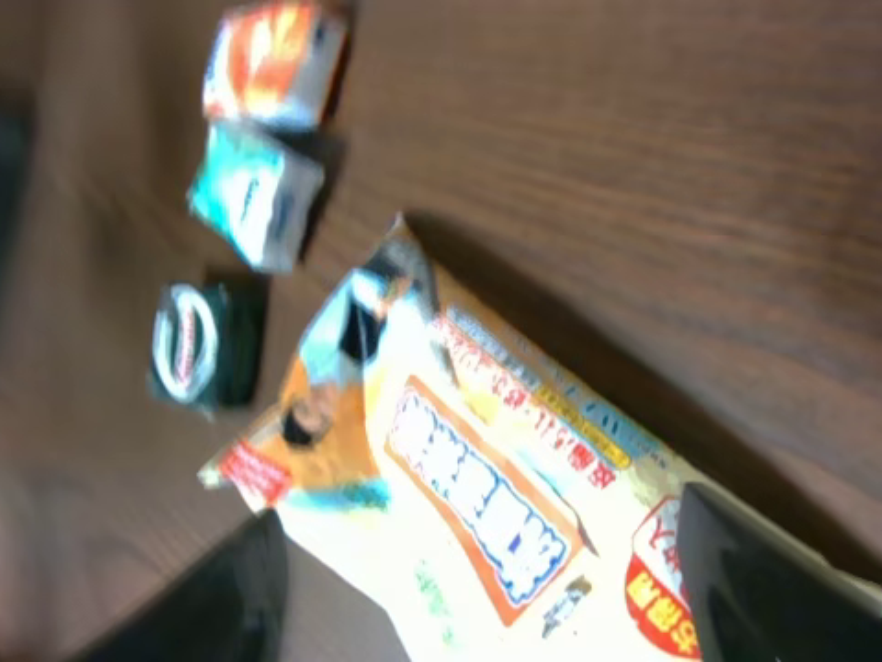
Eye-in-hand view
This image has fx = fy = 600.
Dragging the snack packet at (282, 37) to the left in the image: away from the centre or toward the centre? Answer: Away from the centre.
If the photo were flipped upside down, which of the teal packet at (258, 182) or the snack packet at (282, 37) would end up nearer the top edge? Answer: The teal packet.
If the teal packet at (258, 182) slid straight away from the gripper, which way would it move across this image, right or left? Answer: Left.
